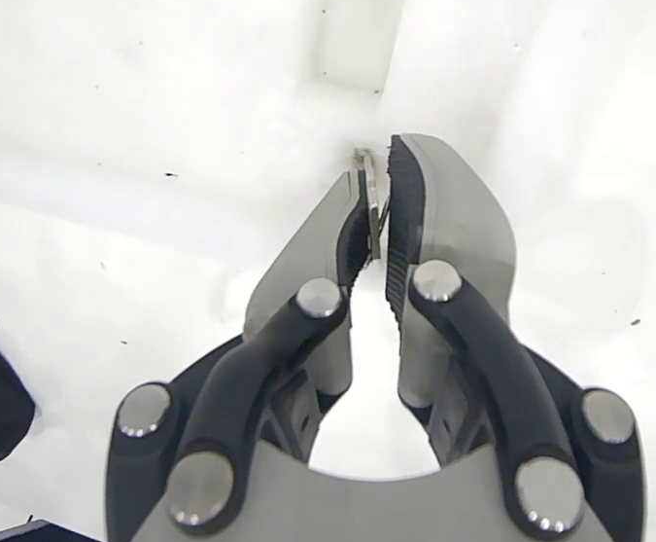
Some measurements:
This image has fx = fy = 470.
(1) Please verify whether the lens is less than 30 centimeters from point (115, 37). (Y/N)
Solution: Y
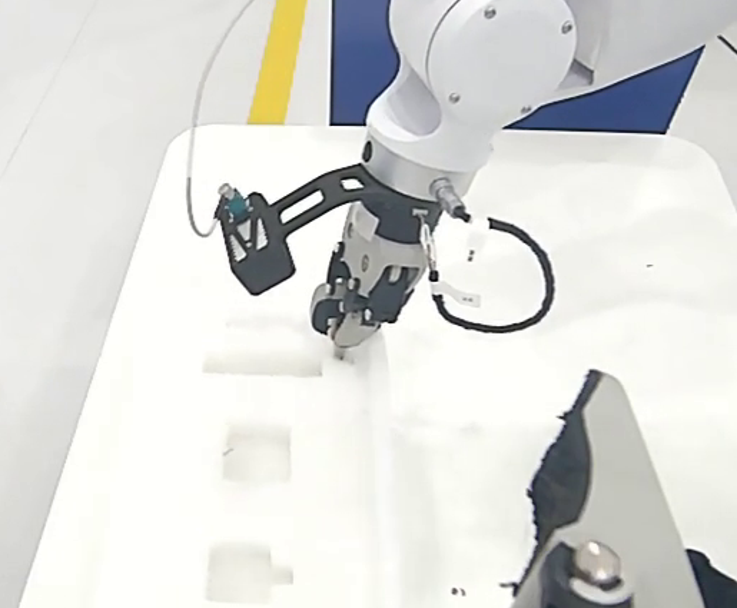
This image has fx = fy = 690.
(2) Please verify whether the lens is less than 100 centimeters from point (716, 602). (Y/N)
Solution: Y
